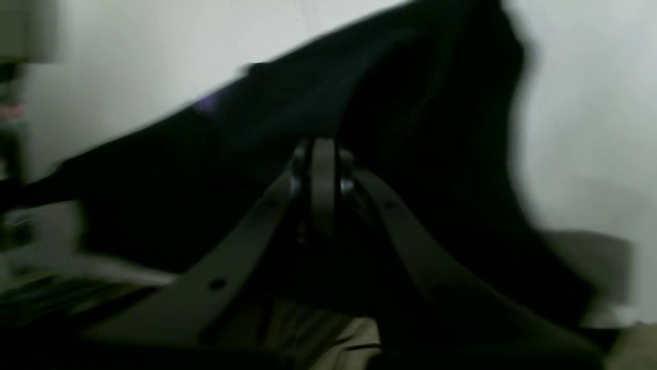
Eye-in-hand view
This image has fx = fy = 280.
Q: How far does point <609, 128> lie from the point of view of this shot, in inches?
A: Point <609, 128> sits about 5.5 in away.
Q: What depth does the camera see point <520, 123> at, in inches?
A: Depth: 5.8 in.
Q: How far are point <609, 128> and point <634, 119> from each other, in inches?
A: Roughly 0.4 in.
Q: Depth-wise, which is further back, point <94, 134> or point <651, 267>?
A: Point <94, 134>, by depth.
